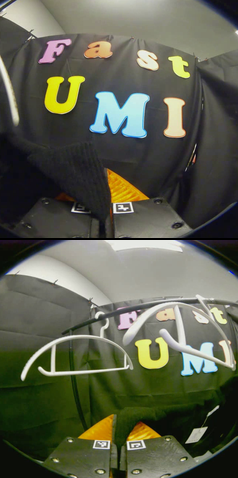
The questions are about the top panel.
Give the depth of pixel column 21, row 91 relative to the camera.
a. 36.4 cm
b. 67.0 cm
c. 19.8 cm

b

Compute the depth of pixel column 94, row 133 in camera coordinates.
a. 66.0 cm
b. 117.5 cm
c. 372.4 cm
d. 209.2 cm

a

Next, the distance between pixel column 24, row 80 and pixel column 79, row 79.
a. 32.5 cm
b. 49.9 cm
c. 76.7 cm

b

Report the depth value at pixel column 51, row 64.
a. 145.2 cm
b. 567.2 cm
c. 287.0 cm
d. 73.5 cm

d

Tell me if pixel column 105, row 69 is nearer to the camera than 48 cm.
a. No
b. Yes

a

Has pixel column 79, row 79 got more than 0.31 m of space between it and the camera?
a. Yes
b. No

a

